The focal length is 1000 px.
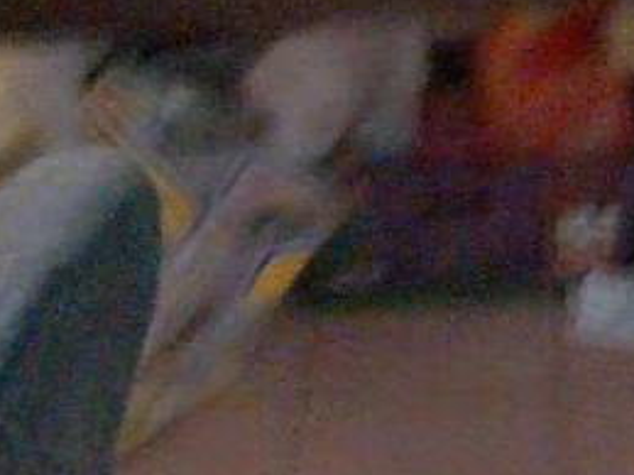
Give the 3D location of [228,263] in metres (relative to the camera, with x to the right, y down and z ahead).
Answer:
(-0.077, 0.022, 0.922)

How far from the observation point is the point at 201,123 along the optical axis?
3.159ft

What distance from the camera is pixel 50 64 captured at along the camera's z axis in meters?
0.951

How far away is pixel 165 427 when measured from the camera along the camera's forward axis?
42.08 inches

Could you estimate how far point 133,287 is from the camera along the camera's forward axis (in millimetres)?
95

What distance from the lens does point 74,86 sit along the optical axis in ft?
3.074

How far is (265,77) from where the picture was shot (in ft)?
3.248

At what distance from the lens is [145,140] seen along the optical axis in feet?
3.049

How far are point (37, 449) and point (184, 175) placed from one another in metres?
0.870

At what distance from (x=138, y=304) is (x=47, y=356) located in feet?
0.073

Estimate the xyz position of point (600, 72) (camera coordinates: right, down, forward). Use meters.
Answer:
(0.273, -0.159, 0.931)

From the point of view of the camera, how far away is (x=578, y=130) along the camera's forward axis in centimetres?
98.0

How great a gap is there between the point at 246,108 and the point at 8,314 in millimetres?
920

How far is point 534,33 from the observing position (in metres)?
0.934

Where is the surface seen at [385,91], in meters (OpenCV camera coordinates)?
(0.074, -0.155, 1.053)
